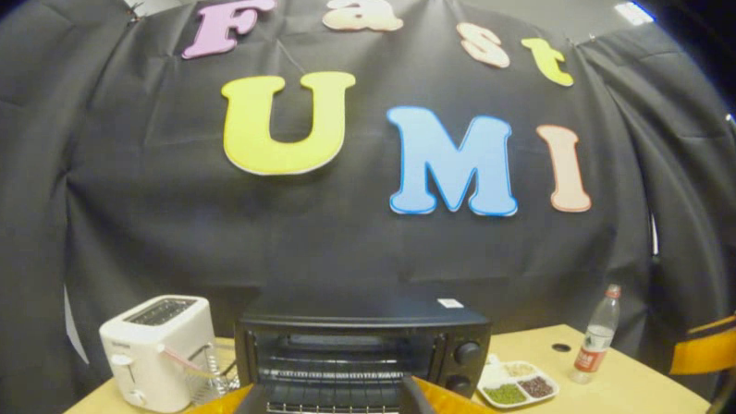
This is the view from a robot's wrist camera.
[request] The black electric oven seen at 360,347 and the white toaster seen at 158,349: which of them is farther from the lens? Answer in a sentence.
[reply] Comparing how far the black electric oven seen at 360,347 and the white toaster seen at 158,349 are from the camera, the farther is the black electric oven.
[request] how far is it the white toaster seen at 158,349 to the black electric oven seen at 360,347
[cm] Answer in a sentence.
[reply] The distance from the white toaster seen at 158,349 to the black electric oven seen at 360,347 is 38.2 centimetres.
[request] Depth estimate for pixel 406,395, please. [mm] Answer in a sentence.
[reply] Pixel 406,395 appears at a camera distance of 120 millimetres.
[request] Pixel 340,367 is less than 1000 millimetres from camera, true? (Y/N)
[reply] Y.
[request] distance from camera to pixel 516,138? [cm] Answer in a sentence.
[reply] The depth of pixel 516,138 is 82.0 centimetres.
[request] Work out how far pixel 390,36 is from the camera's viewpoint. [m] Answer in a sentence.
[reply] In this image, the depth of pixel 390,36 is roughly 0.810 metres.
